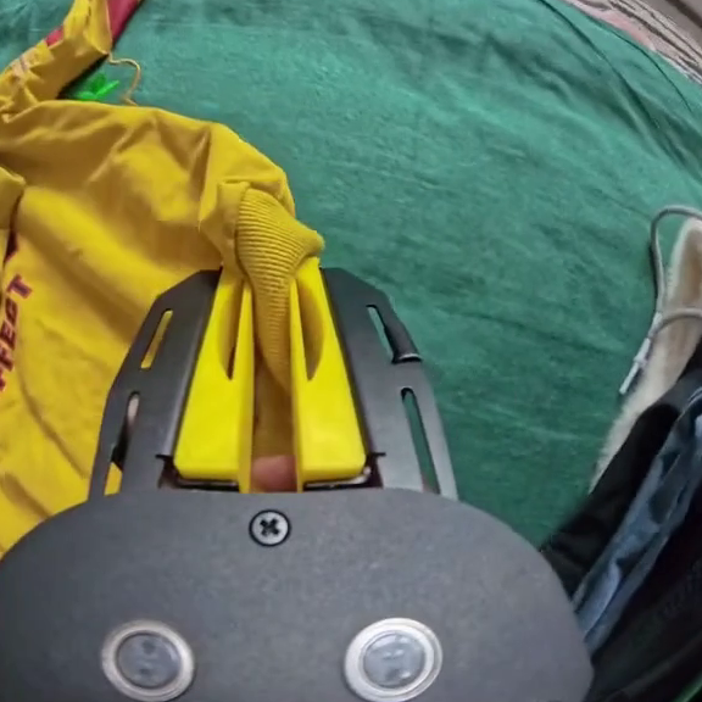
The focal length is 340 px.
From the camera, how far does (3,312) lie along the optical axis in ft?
0.700

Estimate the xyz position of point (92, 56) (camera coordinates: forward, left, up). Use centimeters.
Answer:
(22.2, 29.6, 33.3)

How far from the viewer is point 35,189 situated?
0.682ft

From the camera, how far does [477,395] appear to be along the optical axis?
25.1 centimetres

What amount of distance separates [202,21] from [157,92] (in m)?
0.121

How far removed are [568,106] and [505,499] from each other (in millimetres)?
379

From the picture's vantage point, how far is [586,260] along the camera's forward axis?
268 millimetres

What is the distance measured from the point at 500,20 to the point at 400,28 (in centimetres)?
13.4

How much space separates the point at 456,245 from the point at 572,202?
0.136 meters

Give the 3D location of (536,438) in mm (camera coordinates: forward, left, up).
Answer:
(257, -146, -73)

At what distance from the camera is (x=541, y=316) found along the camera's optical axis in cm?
26.1

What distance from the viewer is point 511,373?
255mm

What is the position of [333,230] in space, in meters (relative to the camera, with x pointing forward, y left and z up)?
(0.243, 0.012, 0.088)

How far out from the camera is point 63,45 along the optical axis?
187 millimetres

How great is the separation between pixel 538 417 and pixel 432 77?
31.6 centimetres

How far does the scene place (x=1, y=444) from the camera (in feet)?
0.647

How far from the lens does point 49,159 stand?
0.652 ft

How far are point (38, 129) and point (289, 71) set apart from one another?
26.3cm
